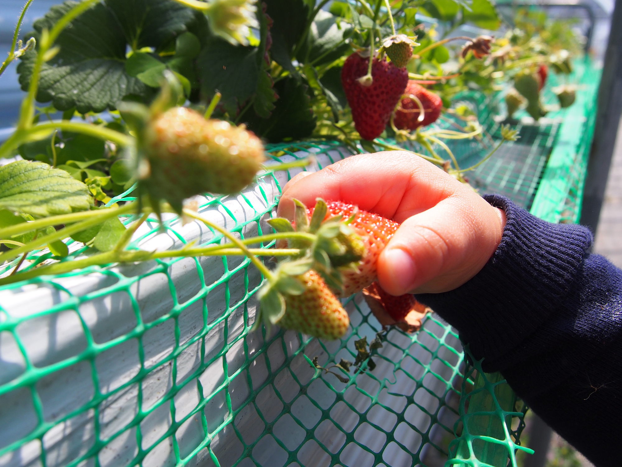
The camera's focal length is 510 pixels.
Question: Depth reading at the ribbed cuff, in millimetres?
Answer: 203 millimetres

Question: What's the depth to the point at [145, 186], in millimetres?
Answer: 98 millimetres

Question: The point at [236, 315] and the point at [310, 54]: which of them is farther from the lens?
Answer: the point at [310, 54]

Question: The point at [536, 312] — depth, in millimetres?
Answer: 204 millimetres

